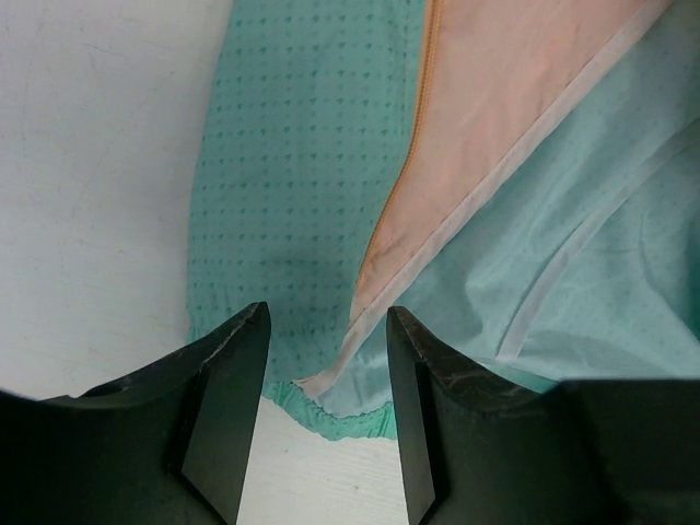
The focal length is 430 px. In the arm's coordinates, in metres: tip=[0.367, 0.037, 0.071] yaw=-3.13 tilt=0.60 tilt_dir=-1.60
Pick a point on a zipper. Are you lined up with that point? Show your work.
Zipper: at (429, 57)
Spot straight below the gripper: (327, 285)
Offset right in the picture ~ 0.041 m
Offset up in the picture ~ 0.091 m
Picture right, in the arm's axes = (cos(yaw), sin(yaw)) = (cos(-3.13), sin(-3.13)) = (-1.000, -0.012)
Picture up, in the arm's axes = (-sin(yaw), cos(yaw)) = (0.012, -1.000)
Move = offset right * picture right + offset up * picture up = 0.041 * (-1.000, -0.012) + 0.091 * (0.012, -1.000) = (-0.040, -0.091) m
Target = tip + move = (0.367, 0.037) + (-0.040, -0.091) = (0.327, -0.054) m
Distance to move = sqrt((-0.040)**2 + (-0.091)**2) = 0.099 m
Lined up (within 0.02 m)? 0.099 >= 0.02, so no
